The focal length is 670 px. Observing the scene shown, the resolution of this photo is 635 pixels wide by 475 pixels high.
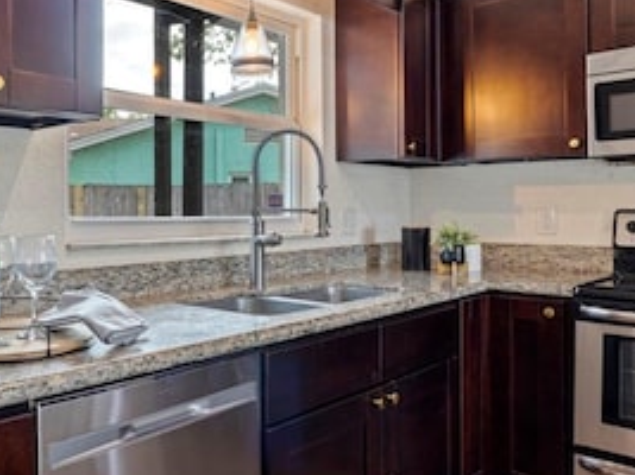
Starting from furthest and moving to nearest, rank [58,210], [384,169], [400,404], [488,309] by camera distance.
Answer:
1. [384,169]
2. [488,309]
3. [400,404]
4. [58,210]

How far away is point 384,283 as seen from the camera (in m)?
2.73

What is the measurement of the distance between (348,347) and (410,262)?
54.9 inches

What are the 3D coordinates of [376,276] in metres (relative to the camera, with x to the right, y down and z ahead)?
(0.23, 0.17, 3.01)

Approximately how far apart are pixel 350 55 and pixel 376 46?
116 millimetres

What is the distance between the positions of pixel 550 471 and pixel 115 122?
2047 mm

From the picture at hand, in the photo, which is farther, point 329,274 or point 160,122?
point 329,274

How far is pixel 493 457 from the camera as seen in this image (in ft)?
9.33

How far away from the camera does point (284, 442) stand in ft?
5.64

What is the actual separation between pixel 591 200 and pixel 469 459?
4.06 feet

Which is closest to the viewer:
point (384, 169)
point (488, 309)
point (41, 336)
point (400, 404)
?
point (41, 336)

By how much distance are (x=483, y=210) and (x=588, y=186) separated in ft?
1.49

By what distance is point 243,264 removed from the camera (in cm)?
253

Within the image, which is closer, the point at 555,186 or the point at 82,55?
the point at 82,55

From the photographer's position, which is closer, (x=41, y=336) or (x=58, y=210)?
(x=41, y=336)

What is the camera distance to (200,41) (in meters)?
2.50

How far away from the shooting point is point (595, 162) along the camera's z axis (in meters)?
3.13

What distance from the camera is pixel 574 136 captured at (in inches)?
113

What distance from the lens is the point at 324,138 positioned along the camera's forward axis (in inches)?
118

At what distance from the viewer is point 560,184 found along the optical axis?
3.22 metres

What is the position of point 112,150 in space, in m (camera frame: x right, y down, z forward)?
(-0.70, -0.30, 2.16)

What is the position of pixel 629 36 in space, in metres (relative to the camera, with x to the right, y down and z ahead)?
(1.14, -0.77, 2.77)

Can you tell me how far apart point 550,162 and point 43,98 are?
245 cm
